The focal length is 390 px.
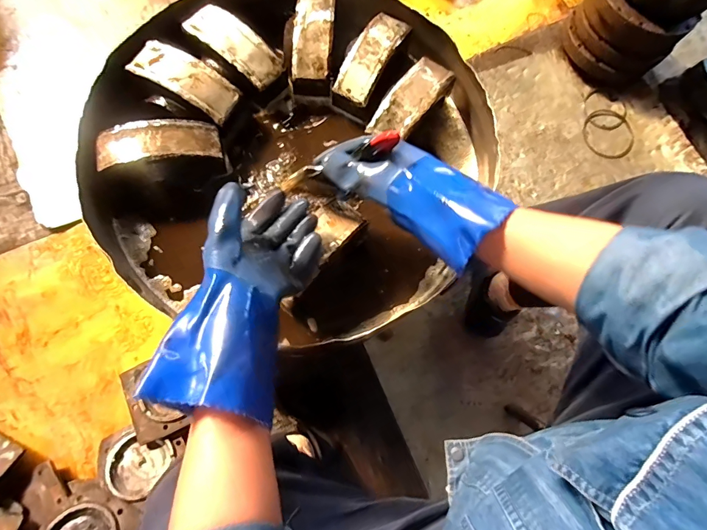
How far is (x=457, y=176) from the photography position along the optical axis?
386 mm

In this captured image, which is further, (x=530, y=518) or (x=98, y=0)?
(x=98, y=0)

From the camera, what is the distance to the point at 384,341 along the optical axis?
2.635ft

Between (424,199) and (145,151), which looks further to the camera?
(145,151)

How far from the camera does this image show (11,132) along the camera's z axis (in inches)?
33.97

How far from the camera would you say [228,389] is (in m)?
0.294

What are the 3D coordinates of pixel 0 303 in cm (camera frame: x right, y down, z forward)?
(-72.7, 7.9, 77.2)

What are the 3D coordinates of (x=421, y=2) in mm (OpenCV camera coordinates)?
(180, -696, 1011)

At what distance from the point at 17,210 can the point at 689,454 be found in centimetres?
111.7

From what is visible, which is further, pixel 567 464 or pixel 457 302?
pixel 457 302

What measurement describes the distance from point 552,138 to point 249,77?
71.7 cm

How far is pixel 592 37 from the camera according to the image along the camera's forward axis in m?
0.862

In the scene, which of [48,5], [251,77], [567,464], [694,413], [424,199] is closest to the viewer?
[694,413]

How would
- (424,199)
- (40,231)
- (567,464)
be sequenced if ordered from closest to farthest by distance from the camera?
(567,464), (424,199), (40,231)

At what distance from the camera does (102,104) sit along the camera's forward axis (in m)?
0.502

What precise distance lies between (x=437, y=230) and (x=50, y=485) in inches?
32.41

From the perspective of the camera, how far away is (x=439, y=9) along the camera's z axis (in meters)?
1.008

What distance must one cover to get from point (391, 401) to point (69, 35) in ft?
3.903

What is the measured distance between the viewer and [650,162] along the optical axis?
2.970 feet

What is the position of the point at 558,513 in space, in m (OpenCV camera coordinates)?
(0.127, 0.154, 0.250)

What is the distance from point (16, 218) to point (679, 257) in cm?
110.8

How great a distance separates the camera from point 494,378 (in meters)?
0.822
